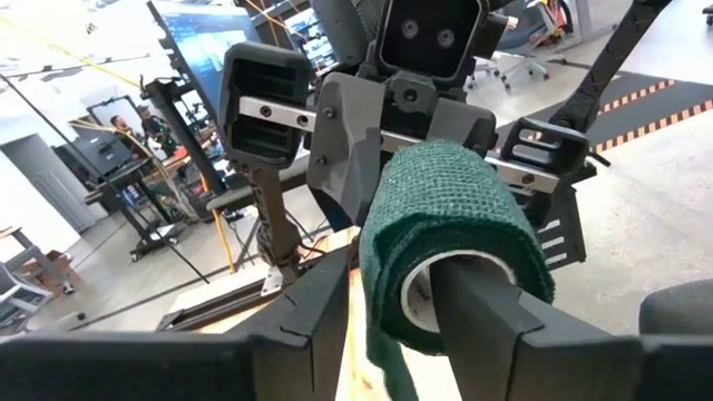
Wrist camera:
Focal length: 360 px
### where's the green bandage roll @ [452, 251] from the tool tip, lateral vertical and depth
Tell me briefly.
1.3 cm to the right, 1.3 cm up and 1.5 cm back in the hand's frame.

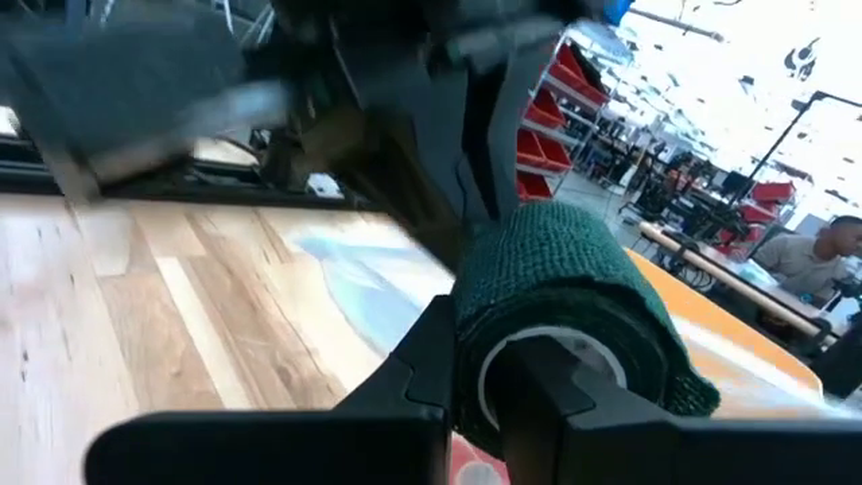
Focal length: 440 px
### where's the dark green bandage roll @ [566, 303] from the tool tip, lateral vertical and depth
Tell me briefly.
1.6 cm to the right, 1.5 cm up and 2.0 cm back in the hand's frame.

